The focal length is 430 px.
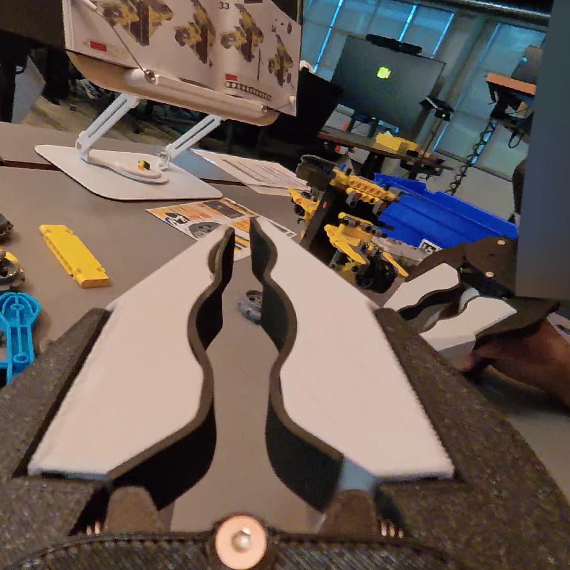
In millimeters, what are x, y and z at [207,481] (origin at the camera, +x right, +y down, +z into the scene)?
(-39, 96, 211)

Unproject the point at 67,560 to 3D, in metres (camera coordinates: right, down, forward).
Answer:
(-0.026, 0.032, 0.049)

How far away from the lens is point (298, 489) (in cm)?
7.7

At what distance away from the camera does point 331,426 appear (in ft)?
0.237

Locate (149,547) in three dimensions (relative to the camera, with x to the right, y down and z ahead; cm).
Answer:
(-1.7, 3.1, 5.1)

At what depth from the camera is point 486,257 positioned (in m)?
0.363

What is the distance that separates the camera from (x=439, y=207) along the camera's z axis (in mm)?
657

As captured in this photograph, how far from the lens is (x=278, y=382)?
79mm

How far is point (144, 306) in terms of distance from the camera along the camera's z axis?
0.308ft

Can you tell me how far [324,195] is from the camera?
17.54 inches

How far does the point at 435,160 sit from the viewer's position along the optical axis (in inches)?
191.41

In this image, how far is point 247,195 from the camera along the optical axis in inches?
27.70
